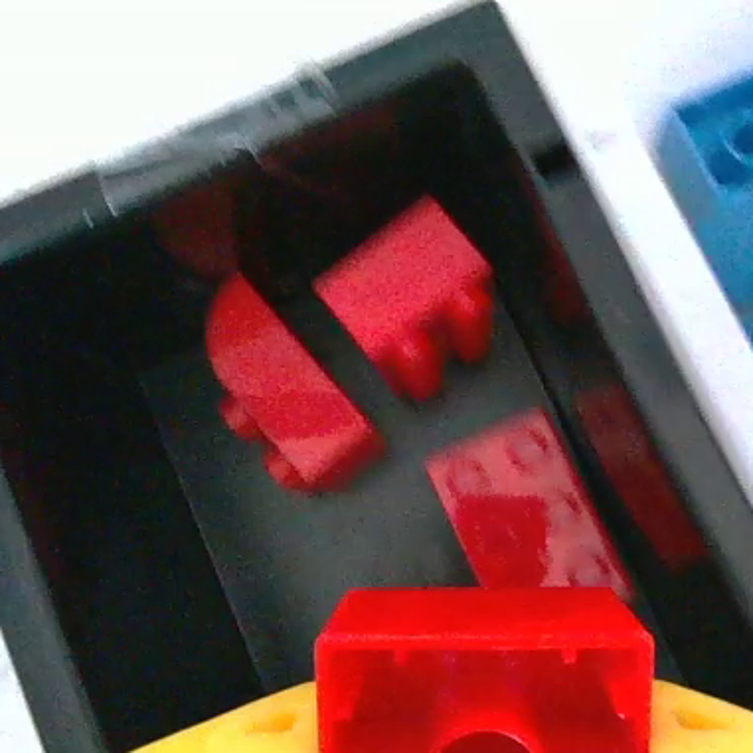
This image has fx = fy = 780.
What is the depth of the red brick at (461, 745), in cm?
6.9
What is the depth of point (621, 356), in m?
0.129
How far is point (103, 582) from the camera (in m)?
0.144
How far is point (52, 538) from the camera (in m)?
0.134
